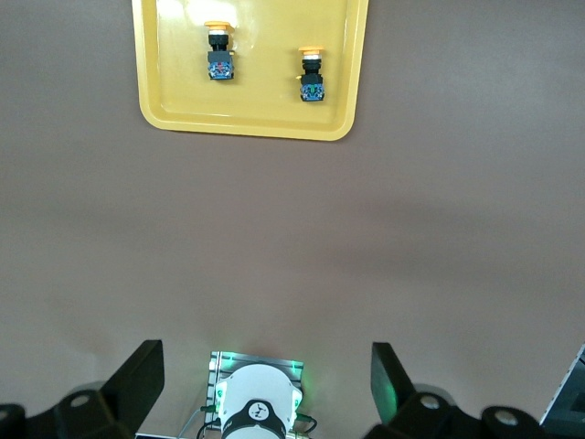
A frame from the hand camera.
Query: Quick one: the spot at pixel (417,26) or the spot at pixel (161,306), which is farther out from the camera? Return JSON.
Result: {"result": "spot at pixel (161,306)"}
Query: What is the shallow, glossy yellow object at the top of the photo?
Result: A plastic tray
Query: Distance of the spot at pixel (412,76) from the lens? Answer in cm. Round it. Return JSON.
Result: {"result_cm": 56}
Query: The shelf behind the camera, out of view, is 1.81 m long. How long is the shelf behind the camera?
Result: 1.81 m
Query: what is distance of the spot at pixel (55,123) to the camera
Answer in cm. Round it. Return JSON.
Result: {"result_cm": 58}
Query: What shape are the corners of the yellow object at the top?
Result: Rounded
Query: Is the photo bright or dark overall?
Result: Bright
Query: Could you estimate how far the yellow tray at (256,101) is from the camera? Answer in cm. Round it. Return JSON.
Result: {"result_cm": 57}
